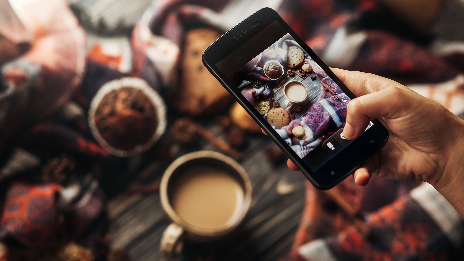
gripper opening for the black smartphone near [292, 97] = 66 millimeters
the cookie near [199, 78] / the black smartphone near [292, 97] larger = the black smartphone
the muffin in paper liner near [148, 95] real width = 76 millimeters
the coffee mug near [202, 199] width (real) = 82 millimeters
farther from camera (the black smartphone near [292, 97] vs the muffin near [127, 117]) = the muffin
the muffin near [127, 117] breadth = 75 millimeters
